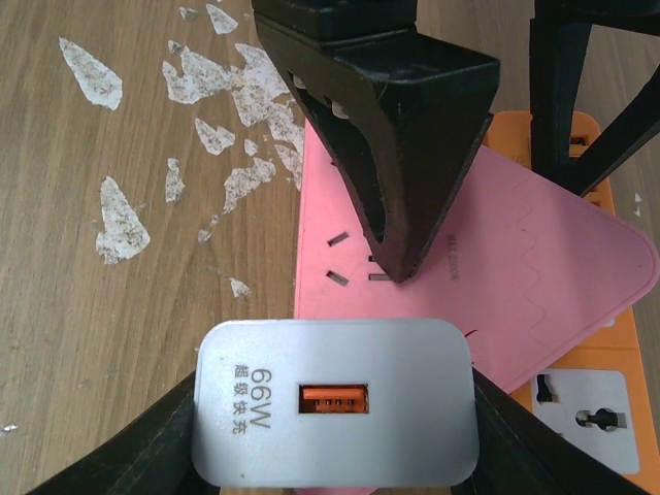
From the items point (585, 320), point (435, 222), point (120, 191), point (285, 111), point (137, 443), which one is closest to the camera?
point (137, 443)

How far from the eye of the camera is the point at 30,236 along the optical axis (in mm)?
141

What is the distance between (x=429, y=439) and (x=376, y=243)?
0.06 m

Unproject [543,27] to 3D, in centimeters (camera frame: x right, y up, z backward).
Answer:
(6.9, 7.2, -13.0)

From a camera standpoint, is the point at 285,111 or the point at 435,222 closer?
the point at 435,222

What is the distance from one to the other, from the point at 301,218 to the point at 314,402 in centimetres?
7.8

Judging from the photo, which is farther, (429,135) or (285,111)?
(285,111)

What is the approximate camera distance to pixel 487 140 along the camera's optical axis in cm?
17.1

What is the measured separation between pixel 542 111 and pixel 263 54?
125 mm

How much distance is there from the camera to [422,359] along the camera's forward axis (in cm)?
7.3

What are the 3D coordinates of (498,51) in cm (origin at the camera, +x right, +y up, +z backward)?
(9.9, 11.7, -23.7)

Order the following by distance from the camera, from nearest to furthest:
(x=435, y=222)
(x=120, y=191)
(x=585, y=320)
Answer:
(x=435, y=222), (x=585, y=320), (x=120, y=191)

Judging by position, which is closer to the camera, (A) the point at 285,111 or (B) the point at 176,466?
(B) the point at 176,466

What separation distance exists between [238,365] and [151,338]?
85mm

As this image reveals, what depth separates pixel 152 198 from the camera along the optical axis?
157 mm

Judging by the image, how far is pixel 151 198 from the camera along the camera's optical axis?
157mm

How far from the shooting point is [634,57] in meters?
0.27

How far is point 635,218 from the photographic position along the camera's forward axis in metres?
0.23

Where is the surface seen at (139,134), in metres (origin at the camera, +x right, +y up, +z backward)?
(-0.078, 0.046, -0.162)

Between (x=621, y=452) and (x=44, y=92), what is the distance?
251 mm

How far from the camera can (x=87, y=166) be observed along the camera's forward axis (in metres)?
0.15

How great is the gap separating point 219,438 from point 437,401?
3.9cm

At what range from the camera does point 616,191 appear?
0.23m
